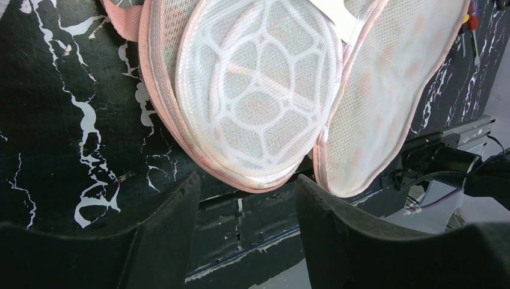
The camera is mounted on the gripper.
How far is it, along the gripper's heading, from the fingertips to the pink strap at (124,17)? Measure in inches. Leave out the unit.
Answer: 2.4
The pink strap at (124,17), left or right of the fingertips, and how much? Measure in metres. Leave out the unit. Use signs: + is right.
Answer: -0.066
